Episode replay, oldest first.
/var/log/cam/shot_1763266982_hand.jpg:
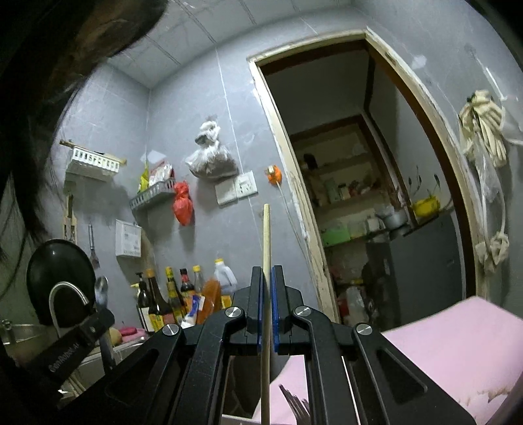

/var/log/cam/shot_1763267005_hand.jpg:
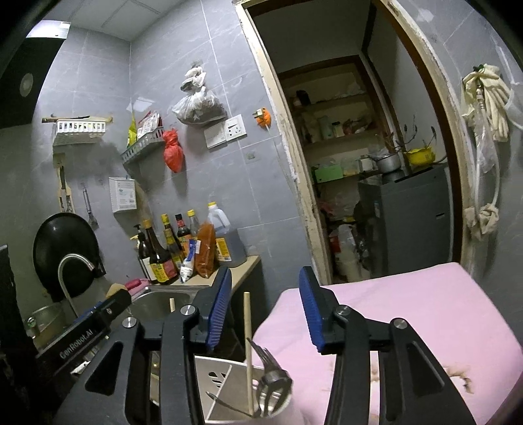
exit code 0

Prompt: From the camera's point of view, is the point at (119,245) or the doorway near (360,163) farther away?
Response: the doorway near (360,163)

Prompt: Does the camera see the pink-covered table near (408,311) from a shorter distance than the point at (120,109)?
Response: yes

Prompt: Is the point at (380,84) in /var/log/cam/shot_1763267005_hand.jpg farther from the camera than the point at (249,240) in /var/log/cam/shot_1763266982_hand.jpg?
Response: yes

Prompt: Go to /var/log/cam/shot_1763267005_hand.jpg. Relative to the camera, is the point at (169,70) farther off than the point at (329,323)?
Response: yes

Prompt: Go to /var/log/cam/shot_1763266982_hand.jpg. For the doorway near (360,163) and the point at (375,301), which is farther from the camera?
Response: the doorway near (360,163)

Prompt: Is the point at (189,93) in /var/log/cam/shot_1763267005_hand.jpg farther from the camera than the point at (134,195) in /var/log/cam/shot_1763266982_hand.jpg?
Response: no

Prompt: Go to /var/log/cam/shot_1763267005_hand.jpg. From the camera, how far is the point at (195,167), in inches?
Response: 31.1 in

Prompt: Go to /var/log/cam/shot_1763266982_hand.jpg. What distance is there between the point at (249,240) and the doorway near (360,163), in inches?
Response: 66.1 in

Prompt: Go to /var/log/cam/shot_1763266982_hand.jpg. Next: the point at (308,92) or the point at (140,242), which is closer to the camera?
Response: the point at (140,242)

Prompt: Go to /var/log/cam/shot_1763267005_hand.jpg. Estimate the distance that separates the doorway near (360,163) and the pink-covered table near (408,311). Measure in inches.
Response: 66.8 in

